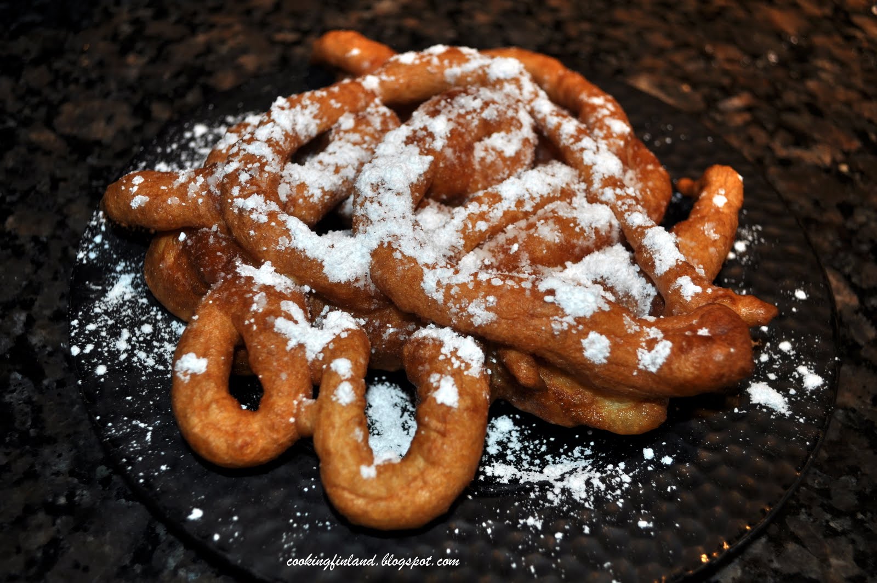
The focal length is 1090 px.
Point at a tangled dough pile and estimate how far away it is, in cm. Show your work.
Pixel: (435, 269)
Endpoints: (151, 279), (772, 305)
Size in the image = √((772 − 151)² + (305 − 279)²) = 622 px
Physical size ≈ 16.5 cm
Distance = focal length × physical size / size in the image = 1090 × 16.5 / 622 = 28.9 cm
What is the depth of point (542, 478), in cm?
28.6
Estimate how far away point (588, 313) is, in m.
0.272
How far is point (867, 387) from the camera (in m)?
0.333
